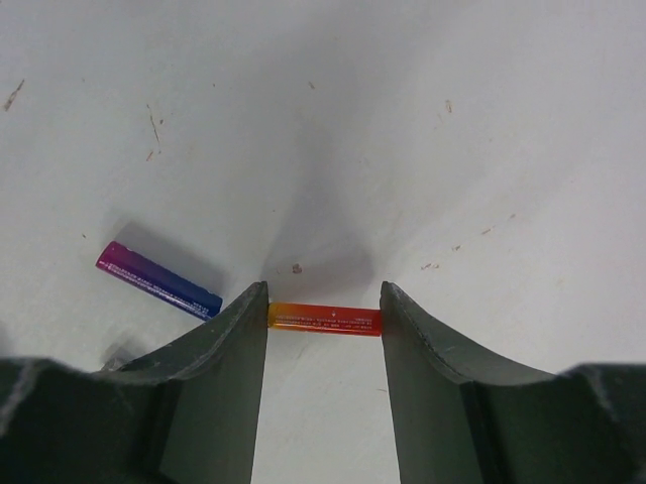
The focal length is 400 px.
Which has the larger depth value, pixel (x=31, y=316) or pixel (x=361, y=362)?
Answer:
Pixel (x=361, y=362)
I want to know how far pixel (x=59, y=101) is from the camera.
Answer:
0.119 meters
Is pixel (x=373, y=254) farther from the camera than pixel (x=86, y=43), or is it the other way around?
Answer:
Pixel (x=373, y=254)
